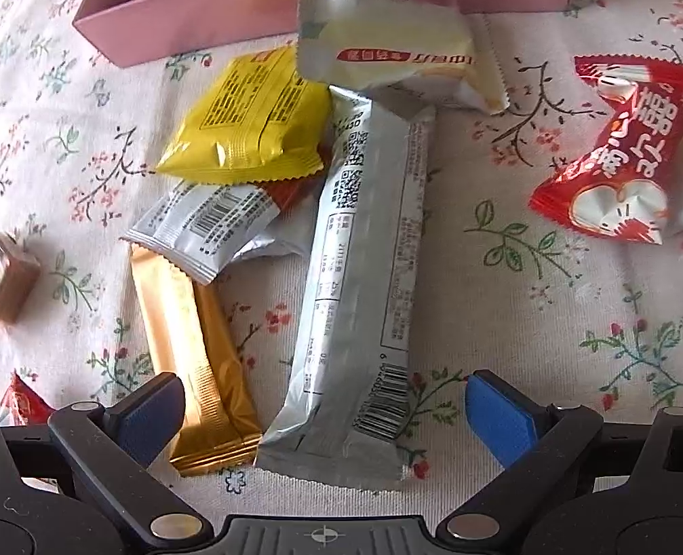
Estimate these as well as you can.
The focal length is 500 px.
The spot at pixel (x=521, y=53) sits 19.3 cm from the camera.
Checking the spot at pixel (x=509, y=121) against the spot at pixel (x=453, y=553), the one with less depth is the spot at pixel (x=453, y=553).
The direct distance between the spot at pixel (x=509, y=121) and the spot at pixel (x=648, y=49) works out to 8.0 cm.
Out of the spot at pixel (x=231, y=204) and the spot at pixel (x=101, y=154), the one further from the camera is the spot at pixel (x=101, y=154).
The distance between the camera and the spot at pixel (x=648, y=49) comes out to 17.6 cm.
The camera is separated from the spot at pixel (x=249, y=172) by 17.1 cm.
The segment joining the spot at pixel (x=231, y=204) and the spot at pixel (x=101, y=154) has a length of 11.7 cm.
